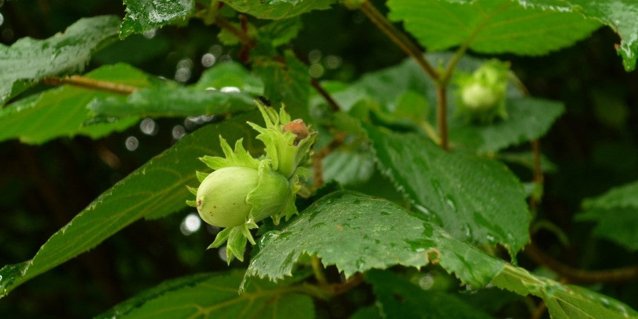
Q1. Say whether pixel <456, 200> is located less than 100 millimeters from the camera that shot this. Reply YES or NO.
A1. NO

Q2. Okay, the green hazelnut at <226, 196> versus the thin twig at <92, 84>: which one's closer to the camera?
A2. the green hazelnut

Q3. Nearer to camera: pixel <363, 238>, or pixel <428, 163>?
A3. pixel <363, 238>

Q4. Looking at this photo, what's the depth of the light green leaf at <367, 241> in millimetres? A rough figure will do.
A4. 215 millimeters

